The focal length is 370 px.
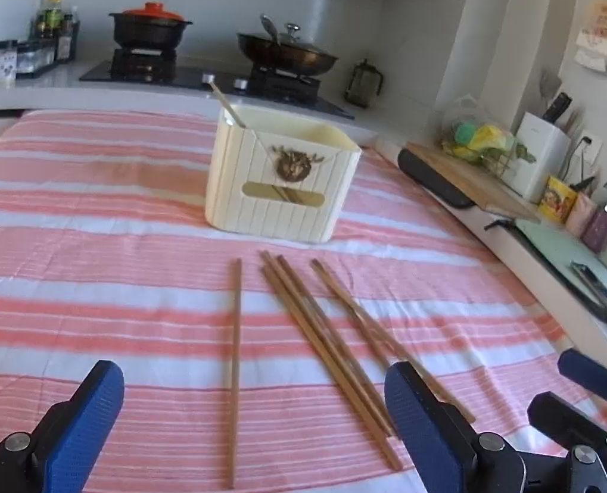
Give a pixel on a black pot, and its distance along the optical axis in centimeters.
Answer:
(150, 28), 80.9 centimeters

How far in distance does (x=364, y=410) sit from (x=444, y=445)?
0.20m

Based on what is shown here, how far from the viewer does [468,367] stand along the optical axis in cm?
34.8

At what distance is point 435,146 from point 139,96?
893 millimetres

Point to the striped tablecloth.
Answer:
(47, 258)

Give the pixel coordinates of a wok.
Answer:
(288,54)

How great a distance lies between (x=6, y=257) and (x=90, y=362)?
157 mm

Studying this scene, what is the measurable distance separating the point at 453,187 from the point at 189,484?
0.70 meters

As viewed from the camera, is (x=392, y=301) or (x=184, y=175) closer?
(x=392, y=301)

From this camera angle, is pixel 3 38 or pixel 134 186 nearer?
pixel 134 186

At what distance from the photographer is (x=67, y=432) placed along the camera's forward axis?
6.5 cm

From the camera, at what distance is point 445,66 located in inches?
39.66

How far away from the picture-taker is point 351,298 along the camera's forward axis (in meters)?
0.37

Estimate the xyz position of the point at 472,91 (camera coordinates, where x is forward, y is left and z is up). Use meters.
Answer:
(1.075, -0.584, 0.519)

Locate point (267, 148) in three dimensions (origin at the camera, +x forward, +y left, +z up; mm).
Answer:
(377, 36, 103)

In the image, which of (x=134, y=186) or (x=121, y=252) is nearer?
(x=121, y=252)

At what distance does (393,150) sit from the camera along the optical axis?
2.958 ft

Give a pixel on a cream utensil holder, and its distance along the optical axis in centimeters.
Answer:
(282,178), 40.0 centimeters

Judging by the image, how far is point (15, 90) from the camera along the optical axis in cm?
57.5

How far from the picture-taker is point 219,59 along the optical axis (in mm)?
1227

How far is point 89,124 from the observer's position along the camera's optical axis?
1.985 ft
